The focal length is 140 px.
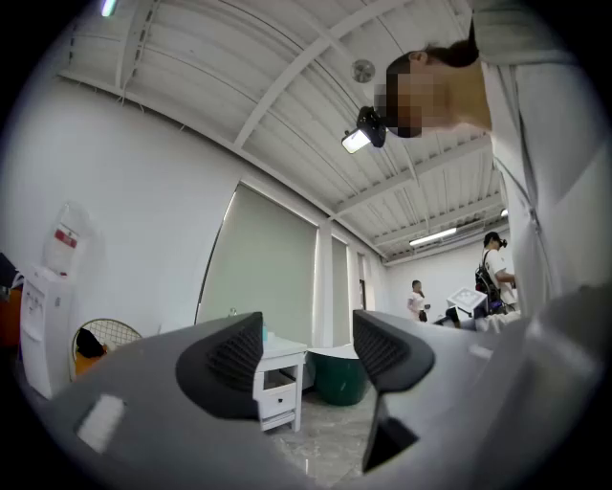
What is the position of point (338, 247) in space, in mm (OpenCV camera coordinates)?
(640, 71, 2979)

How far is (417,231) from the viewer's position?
288.0 cm

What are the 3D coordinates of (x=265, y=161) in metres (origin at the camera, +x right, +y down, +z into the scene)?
(-0.549, -1.080, 1.693)

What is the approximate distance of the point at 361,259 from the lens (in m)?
3.642

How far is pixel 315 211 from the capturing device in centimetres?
247.4

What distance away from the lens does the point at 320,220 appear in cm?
253.7

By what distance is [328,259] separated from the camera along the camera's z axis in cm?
236.1

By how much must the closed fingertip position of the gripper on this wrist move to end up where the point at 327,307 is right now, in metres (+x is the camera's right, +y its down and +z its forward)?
(0.285, 0.880, 1.890)

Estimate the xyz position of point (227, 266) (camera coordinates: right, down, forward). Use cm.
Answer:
(-82.1, 23.1, 135.5)

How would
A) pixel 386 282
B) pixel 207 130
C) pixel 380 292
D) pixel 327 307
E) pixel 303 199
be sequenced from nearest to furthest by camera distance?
pixel 207 130 < pixel 327 307 < pixel 303 199 < pixel 380 292 < pixel 386 282

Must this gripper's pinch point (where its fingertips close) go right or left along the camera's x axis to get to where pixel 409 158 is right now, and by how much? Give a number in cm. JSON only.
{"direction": "right", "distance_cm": 124.0}

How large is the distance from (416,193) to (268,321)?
3.064m

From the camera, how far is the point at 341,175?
2011 millimetres

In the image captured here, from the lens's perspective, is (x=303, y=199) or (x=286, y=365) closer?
(x=286, y=365)

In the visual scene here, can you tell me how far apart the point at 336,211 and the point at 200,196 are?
2.100 m

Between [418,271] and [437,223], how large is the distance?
1919mm

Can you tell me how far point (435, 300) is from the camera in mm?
3189

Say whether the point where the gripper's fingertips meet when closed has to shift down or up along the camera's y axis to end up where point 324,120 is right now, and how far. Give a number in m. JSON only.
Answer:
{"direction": "up", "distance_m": 1.447}

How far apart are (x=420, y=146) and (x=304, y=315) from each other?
2.792 meters

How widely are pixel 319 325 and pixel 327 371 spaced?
2.487ft

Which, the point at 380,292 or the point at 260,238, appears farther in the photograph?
the point at 380,292

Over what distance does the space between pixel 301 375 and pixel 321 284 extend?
1340 millimetres

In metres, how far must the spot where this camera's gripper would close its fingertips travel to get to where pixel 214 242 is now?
1.553

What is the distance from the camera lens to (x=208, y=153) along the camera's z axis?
1358mm

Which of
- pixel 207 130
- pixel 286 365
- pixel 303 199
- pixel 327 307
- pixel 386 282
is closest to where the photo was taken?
pixel 286 365

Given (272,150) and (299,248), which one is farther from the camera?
(299,248)

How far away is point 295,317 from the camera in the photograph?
1.755m
